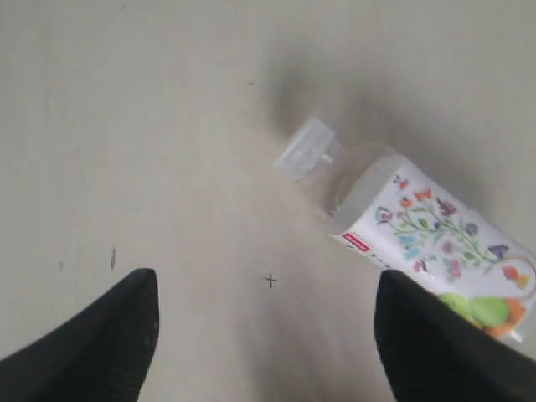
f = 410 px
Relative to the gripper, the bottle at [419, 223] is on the right.
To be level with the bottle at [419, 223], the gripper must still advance 108 millimeters.
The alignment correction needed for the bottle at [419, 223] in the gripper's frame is 85 millimeters right and 27 millimeters down.
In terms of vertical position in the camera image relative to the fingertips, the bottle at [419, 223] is further up.
